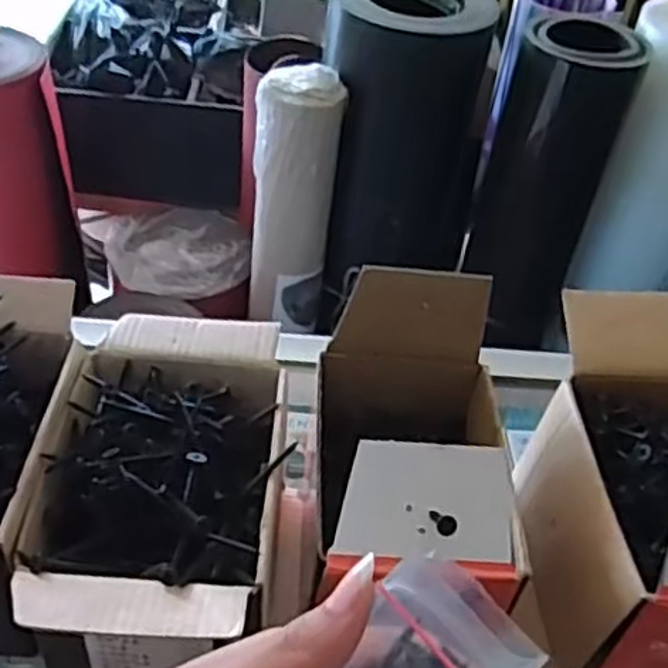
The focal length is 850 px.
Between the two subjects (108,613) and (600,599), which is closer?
(108,613)

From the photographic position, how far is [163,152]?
165.2 centimetres

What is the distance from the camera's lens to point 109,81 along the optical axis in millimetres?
1541

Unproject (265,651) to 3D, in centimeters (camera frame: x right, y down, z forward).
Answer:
(-1.6, 7.7, 20.5)

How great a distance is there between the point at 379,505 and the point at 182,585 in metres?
0.08

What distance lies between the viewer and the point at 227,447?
0.35m

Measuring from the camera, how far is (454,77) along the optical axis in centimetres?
123.9

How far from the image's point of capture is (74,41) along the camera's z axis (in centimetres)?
170.8

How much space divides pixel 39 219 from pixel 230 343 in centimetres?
111.1

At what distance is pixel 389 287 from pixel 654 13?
1.09m

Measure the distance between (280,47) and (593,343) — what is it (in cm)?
110.6

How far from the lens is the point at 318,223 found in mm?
1279

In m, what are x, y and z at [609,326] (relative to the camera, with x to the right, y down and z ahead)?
(0.138, -0.004, 0.435)

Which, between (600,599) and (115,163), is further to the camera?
(115,163)

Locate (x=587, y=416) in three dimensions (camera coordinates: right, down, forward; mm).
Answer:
(117, 38, 399)

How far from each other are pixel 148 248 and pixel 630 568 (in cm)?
121.7

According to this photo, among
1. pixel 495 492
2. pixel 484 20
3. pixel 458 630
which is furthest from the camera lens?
pixel 484 20

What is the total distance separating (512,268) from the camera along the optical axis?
1.30 meters

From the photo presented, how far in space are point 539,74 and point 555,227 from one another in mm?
224

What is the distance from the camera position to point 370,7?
1.21m

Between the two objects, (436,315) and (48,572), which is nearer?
(48,572)

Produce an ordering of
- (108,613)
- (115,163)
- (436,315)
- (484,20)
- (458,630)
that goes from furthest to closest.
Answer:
(115,163)
(484,20)
(436,315)
(108,613)
(458,630)

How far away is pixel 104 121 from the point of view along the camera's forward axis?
5.174 feet
